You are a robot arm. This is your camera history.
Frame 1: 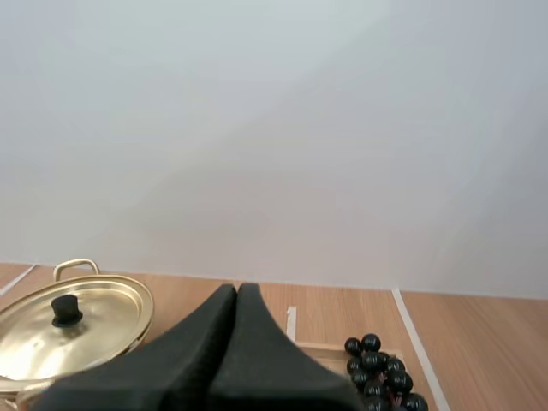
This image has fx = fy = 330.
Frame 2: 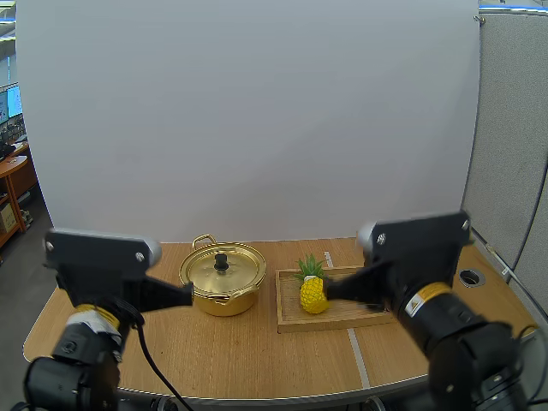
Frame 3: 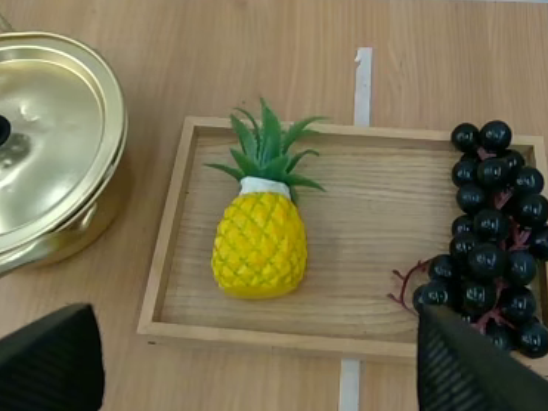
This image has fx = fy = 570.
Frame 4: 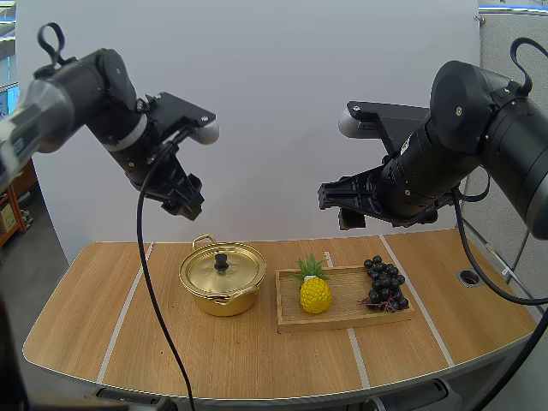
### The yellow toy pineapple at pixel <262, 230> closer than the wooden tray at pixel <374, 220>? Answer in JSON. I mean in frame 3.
{"result": true}

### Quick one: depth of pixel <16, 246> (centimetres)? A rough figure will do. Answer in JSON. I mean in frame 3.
{"result_cm": 34}

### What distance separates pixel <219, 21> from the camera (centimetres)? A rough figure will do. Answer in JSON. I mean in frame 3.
{"result_cm": 50}

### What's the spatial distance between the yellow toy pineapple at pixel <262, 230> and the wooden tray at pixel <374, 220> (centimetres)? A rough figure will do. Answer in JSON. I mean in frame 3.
{"result_cm": 10}

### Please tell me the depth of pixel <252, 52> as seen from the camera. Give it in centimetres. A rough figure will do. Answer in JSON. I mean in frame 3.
{"result_cm": 48}

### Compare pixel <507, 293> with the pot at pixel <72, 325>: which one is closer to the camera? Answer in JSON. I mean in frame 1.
{"result": "pot at pixel <72, 325>"}

